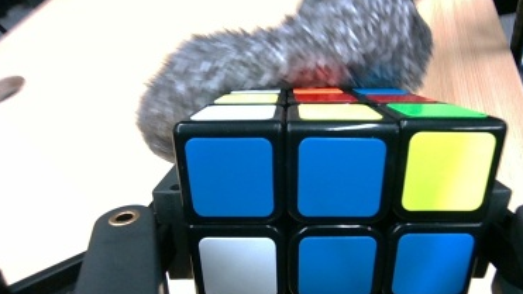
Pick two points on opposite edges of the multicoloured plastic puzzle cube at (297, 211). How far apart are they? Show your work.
True size ~ 6.6 cm
Edge pixels: (185, 211), (485, 211)
Apparent size = 485 - 185 = 300 px
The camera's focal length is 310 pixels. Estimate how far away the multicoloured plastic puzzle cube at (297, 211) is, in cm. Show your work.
Distance = focal length * true size / apparent size = 310 * 6.6 / 300 = 6.8 cm
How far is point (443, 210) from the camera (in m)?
0.07
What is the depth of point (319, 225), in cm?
6.9
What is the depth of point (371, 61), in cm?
11.0
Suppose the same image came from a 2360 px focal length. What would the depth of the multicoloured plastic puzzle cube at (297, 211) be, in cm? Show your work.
Distance = focal length * true size / apparent size = 2360 * 6.6 / 300 = 51.9 cm
